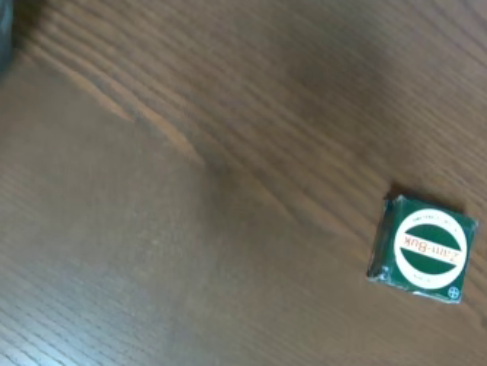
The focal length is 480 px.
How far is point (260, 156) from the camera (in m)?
0.348
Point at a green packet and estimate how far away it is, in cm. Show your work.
Pixel: (426, 234)
Opposite edges: (376, 237), (466, 260)
Size in pixels = √((466 − 376)² + (260 − 237)²) = 93 px
Actual size ≈ 6.4 cm
Distance = focal length × actual size ÷ size in pixels = 480 × 6.4 ÷ 93 = 33.0 cm
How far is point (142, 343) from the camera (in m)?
0.324
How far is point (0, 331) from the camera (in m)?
0.312
